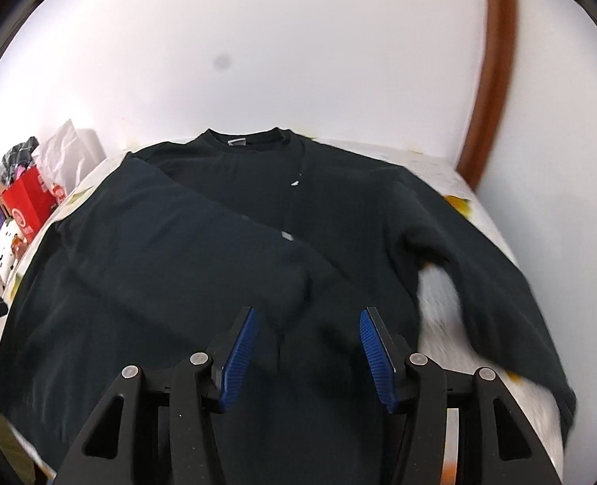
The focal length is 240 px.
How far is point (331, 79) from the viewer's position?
1.314 feet

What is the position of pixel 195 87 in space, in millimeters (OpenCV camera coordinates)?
(-227, -337, 417)

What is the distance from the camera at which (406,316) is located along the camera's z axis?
7.62 inches

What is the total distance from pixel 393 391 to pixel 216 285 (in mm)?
185

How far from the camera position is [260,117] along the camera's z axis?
46.7cm

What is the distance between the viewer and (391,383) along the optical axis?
0.216 feet

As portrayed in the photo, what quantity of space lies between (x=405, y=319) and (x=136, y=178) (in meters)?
0.450

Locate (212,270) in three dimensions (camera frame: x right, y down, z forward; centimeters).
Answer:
(-8.5, 2.7, 22.8)

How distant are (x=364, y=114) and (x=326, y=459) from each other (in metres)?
0.544

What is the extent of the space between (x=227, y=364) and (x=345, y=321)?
137mm

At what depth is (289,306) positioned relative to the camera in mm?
199

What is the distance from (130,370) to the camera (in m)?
0.063

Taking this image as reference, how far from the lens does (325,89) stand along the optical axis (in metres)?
0.418

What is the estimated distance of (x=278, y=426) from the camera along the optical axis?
133mm

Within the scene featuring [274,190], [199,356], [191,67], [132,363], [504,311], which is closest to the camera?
[199,356]

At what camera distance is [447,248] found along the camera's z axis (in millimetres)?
209

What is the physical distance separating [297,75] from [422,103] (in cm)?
26.4

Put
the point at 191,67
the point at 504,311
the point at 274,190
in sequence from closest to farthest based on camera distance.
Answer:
1. the point at 504,311
2. the point at 274,190
3. the point at 191,67

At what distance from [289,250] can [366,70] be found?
1.304 feet

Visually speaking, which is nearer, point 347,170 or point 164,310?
point 164,310

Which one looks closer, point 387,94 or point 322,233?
point 322,233

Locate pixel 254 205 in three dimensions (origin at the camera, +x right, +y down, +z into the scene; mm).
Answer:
(-57, -47, 306)
